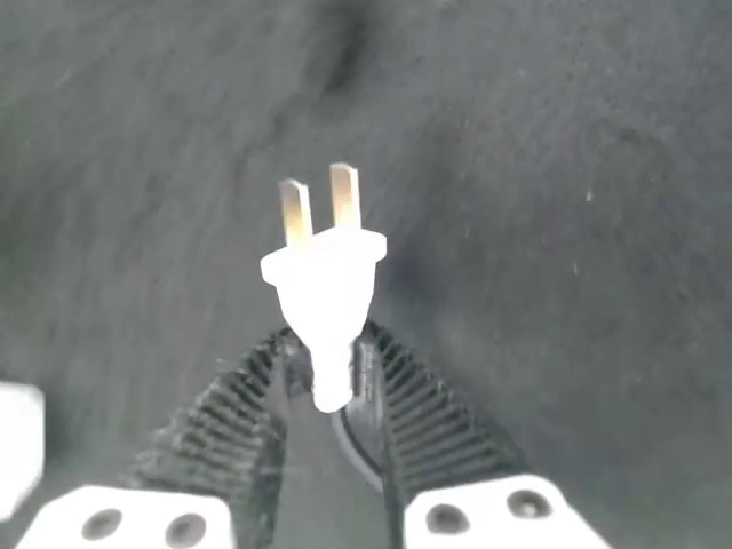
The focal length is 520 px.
From the viewpoint of this photo, pixel 444,29 is 13 cm away.
For pixel 191,223 versus pixel 85,472, closer to the camera is pixel 191,223.
The range from the camera to pixel 37,172 is 13 cm.
The camera sees pixel 455,325 at a depth of 15 cm.
Pixel 31,88 appears at a camera distance of 13 cm.
